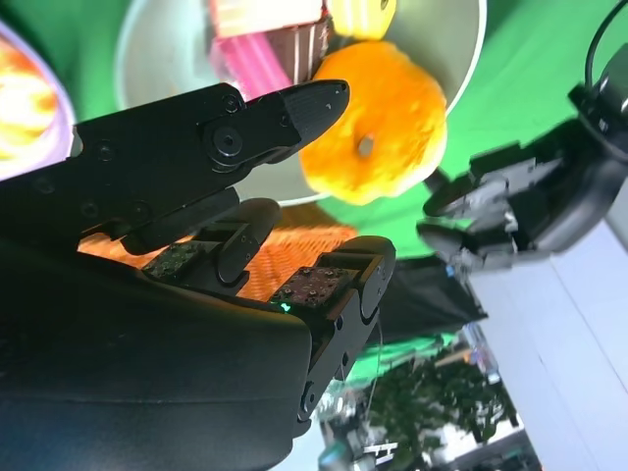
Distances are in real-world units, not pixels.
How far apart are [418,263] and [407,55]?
0.94m

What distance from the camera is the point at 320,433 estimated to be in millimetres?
1769

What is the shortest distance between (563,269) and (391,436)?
8.319 ft

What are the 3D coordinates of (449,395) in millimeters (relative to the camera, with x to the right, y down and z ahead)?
(1368, 1681, 3947)

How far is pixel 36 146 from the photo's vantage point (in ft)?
0.89

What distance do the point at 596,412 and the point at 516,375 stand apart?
45.2cm

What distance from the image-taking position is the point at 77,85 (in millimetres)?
254

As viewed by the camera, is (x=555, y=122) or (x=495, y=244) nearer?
(x=495, y=244)

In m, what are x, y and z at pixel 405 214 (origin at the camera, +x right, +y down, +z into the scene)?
(0.131, -0.030, 0.573)

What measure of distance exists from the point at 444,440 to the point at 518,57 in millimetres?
4266

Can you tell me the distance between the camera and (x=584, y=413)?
1.95 metres

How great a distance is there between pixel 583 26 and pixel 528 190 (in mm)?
193

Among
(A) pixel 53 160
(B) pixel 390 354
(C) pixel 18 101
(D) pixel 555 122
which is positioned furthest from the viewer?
(B) pixel 390 354

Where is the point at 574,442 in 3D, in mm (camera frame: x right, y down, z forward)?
(1358, 1101, 2001)

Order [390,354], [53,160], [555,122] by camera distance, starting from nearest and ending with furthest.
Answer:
[53,160] < [555,122] < [390,354]

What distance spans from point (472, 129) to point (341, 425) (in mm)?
949

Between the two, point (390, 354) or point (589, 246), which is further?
point (589, 246)

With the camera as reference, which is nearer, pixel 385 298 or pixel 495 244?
pixel 495 244

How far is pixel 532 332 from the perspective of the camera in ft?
7.26

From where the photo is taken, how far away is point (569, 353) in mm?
2016

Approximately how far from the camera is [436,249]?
0.31 m

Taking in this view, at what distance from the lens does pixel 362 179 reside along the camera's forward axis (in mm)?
257

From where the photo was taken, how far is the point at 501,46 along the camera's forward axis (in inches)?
13.49
